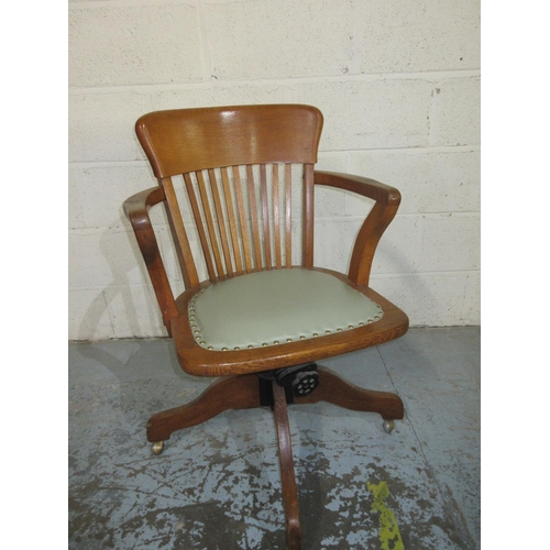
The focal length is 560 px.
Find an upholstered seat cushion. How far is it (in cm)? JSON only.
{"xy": [276, 308], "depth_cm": 118.9}
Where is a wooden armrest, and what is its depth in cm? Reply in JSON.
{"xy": [151, 248], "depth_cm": 113.2}
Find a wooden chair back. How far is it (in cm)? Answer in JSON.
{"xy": [234, 182], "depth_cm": 144.6}
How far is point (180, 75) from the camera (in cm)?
160.7
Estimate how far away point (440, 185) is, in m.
1.755
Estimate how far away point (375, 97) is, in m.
1.644
